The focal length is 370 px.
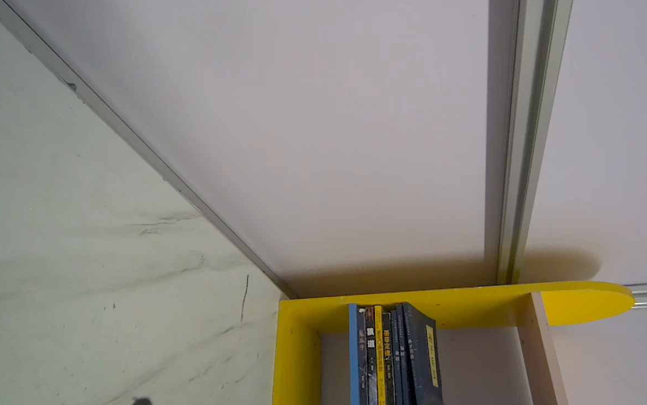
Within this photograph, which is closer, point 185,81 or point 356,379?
point 185,81

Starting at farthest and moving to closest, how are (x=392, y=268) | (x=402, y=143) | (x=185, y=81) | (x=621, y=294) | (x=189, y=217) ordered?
(x=392, y=268), (x=621, y=294), (x=189, y=217), (x=402, y=143), (x=185, y=81)

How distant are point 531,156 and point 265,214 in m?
0.345

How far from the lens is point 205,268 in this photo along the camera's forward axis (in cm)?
47.5

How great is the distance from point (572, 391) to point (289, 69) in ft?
2.276

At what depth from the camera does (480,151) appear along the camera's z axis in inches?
17.00

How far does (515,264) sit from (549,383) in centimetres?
15.3

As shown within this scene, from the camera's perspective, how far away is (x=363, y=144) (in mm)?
431

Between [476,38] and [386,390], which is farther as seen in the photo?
[386,390]

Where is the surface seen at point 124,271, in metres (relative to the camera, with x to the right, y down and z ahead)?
(-0.196, 0.063, 0.348)

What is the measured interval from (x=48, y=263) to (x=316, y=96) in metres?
0.274

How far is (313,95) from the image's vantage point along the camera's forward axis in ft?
1.226

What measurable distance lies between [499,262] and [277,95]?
0.425 metres

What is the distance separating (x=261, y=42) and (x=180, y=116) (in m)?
0.134

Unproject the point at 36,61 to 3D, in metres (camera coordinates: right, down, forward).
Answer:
(-0.240, -0.109, 0.291)

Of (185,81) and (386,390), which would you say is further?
(386,390)

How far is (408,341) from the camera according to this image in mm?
595

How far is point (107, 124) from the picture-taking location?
1.160ft

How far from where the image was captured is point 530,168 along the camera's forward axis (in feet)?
1.329

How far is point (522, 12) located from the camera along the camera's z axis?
11.02 inches

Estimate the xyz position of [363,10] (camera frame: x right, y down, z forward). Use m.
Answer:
(0.030, -0.144, 0.305)

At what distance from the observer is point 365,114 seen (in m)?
0.392

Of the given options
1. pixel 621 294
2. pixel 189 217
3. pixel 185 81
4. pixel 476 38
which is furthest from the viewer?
pixel 621 294
